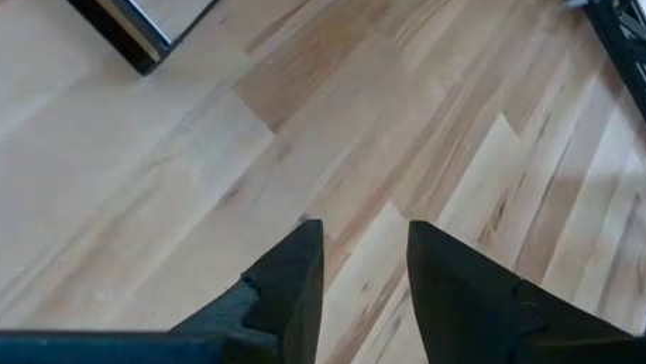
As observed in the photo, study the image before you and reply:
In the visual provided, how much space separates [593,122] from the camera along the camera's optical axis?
18.63 inches

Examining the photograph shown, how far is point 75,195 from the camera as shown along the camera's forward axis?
216mm

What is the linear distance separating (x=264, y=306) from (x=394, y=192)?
260 millimetres

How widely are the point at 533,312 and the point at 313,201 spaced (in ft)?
0.733

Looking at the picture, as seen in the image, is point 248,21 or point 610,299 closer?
point 248,21

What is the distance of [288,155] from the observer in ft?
0.908

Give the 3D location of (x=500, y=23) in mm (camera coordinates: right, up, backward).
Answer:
(159, 142, -400)

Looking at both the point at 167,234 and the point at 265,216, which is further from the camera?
the point at 265,216

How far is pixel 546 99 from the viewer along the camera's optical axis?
430 mm

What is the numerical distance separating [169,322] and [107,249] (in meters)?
0.048

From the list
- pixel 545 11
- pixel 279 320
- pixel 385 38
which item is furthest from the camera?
pixel 545 11

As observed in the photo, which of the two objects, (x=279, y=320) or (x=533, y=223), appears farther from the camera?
(x=533, y=223)

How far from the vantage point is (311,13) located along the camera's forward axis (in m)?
0.293

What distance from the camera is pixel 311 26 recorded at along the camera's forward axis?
0.292m

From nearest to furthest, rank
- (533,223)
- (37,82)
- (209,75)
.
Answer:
(37,82)
(209,75)
(533,223)

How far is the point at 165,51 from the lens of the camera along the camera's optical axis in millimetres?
203

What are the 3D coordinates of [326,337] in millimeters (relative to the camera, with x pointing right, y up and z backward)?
(2, -95, -282)

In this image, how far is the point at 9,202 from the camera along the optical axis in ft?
0.663

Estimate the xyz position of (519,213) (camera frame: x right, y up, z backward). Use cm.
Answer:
(17.0, -2.7, -39.2)

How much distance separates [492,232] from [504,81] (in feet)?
0.440

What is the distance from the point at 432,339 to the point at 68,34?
21.8 centimetres

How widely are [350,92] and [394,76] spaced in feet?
0.139

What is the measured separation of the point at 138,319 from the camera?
0.745ft
